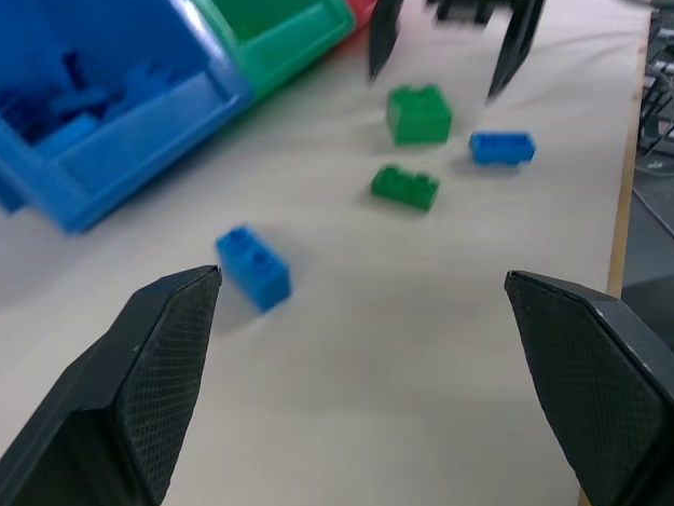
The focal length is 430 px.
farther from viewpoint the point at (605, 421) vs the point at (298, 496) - The point at (298, 496).
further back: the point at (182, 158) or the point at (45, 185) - The point at (182, 158).
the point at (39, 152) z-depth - 0.17 m.
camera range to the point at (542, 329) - 0.09 m.
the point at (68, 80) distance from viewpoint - 0.27 m.
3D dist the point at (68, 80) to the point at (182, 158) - 0.11 m.
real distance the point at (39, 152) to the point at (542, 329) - 0.19 m.
